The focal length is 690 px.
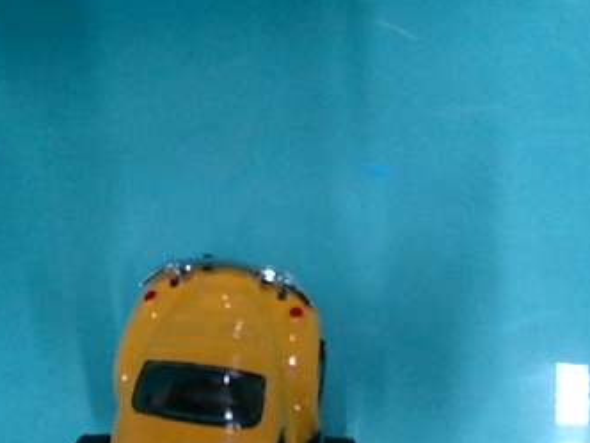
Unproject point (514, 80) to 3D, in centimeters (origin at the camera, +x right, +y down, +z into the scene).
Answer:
(4.7, -3.0, 14.9)

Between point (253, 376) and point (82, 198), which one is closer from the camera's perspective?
point (253, 376)

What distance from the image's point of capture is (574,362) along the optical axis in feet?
0.508

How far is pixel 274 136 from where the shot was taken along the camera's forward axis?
158 millimetres

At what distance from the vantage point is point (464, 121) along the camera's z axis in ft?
0.497

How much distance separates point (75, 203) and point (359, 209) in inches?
2.75

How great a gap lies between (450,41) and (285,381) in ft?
0.266

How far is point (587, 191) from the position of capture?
150 millimetres

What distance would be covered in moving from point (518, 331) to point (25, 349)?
0.399 feet

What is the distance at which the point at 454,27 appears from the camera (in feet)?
0.489

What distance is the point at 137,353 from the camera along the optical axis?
0.494 feet

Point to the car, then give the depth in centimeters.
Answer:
(212,418), 13.8 centimeters

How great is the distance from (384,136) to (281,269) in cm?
3.9

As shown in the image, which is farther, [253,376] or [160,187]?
[160,187]

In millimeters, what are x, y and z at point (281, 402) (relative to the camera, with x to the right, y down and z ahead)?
(-3, 38, 143)

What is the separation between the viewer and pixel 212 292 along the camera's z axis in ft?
0.501

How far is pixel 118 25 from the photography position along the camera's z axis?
0.160 meters
